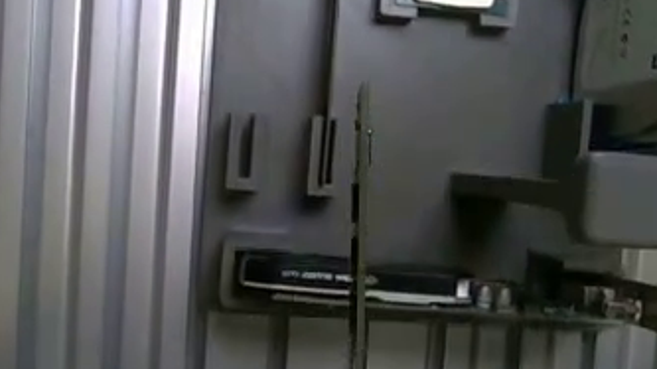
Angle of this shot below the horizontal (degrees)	81 degrees
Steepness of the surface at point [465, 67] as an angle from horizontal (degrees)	1 degree
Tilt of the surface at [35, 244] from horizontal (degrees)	0 degrees
